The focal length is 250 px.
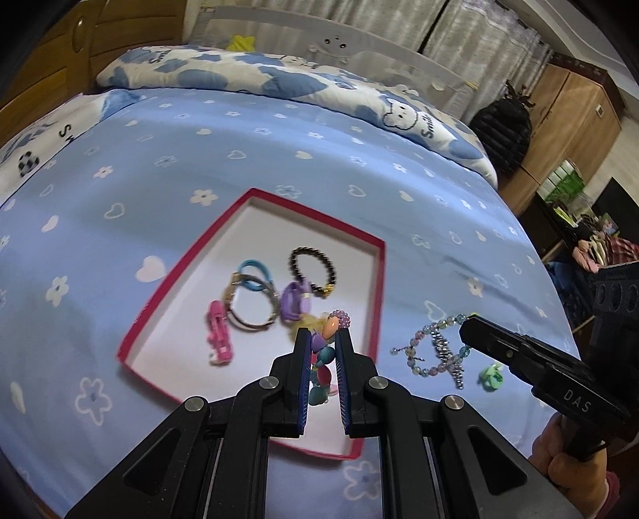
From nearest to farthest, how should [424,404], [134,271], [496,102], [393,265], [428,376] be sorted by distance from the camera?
[424,404], [134,271], [428,376], [393,265], [496,102]

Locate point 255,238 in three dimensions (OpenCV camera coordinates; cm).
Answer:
(-8.8, -4.4, 30.9)

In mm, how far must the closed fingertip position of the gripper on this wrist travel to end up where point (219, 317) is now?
127

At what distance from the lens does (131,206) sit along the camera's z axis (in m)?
0.28

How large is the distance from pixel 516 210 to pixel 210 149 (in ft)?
7.43

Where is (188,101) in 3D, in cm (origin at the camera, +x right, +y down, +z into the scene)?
(-43.4, -55.4, 56.0)

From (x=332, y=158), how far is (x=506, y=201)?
6.784 ft

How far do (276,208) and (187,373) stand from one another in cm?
25.3

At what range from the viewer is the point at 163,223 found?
27.8 cm

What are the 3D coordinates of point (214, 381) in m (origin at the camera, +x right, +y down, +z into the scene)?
(-0.095, 0.095, 0.185)

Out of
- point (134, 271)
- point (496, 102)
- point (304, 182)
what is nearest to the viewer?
point (134, 271)

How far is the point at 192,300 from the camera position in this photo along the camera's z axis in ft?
0.74

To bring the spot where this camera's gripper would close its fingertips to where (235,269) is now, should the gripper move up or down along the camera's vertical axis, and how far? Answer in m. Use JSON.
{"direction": "up", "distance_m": 0.039}

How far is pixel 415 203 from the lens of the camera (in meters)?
0.52

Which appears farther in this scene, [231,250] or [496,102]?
[496,102]

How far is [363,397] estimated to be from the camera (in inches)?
2.96

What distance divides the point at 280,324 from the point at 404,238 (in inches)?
10.97

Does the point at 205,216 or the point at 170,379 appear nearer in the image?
the point at 170,379

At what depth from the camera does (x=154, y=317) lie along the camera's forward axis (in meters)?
0.19

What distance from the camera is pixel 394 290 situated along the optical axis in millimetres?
332

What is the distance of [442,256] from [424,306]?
145mm

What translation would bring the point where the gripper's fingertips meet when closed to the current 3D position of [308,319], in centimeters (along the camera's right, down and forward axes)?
(-1.4, 0.9, 10.1)

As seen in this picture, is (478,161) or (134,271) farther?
(478,161)

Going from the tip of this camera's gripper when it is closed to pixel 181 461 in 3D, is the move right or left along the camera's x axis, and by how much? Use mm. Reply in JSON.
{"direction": "left", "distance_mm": 36}

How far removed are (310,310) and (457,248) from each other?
36.9 cm

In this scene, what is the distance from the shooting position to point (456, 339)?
30.6cm

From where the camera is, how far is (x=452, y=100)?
117.2cm
